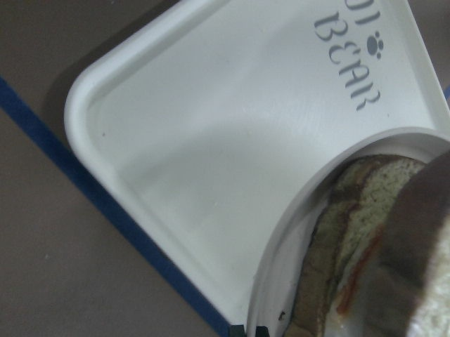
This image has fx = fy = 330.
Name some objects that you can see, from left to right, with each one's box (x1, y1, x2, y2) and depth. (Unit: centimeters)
white plastic tray: [65, 0, 450, 324], 20.6 cm
bread sandwich: [284, 154, 425, 337], 15.4 cm
bread sandwich: [363, 152, 450, 337], 12.5 cm

